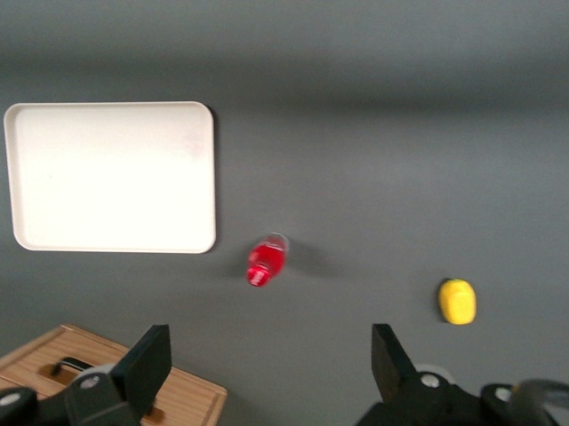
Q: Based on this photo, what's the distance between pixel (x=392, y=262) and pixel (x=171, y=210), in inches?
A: ~16.1 inches
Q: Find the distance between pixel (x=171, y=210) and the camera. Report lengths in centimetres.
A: ~61.8 centimetres
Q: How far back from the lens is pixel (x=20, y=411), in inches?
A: ~3.5 inches
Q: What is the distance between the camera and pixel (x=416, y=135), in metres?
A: ~0.583 metres
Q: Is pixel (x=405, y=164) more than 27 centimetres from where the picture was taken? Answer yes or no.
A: yes
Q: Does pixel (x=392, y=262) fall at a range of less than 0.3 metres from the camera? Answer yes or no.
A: no
